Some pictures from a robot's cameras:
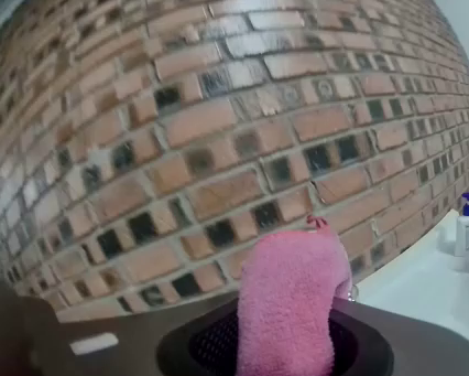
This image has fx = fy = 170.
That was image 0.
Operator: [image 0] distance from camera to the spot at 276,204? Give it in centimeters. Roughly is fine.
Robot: 26
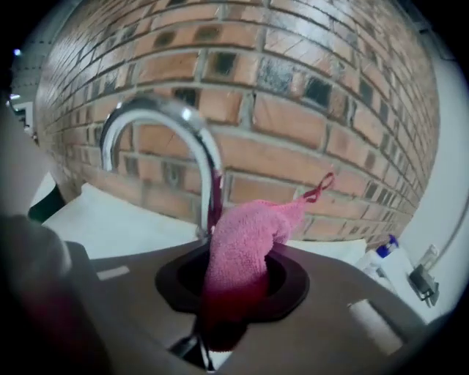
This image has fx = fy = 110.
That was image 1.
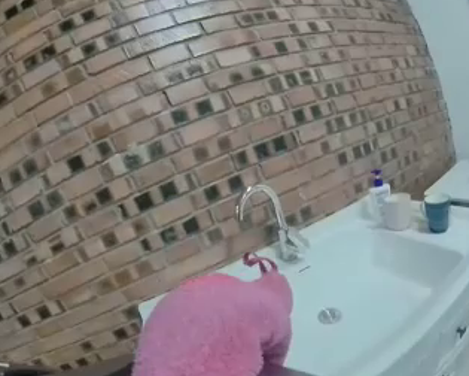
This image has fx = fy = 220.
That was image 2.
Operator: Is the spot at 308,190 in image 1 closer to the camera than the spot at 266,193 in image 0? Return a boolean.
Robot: True
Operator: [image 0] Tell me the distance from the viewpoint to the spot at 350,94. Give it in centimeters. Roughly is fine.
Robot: 25
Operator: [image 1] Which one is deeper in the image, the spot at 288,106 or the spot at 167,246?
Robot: spot at 167,246
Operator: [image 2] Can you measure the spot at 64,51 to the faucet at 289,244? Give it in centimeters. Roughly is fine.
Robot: 87
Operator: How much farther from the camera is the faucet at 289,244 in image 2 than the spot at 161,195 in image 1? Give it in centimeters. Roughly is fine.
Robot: 47
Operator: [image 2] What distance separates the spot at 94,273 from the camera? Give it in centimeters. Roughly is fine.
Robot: 54
